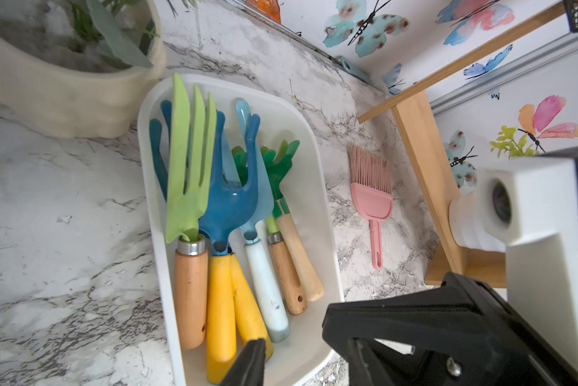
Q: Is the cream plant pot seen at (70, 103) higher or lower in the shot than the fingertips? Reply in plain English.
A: In the shot, the cream plant pot seen at (70, 103) appears higher than the fingertips.
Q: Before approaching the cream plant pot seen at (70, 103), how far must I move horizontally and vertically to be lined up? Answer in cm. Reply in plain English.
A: Needs 13.3 cm left and 8.0 cm up to point at the cream plant pot seen at (70, 103).
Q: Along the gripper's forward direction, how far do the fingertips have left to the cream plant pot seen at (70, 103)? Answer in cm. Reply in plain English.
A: 8.6 cm forward.
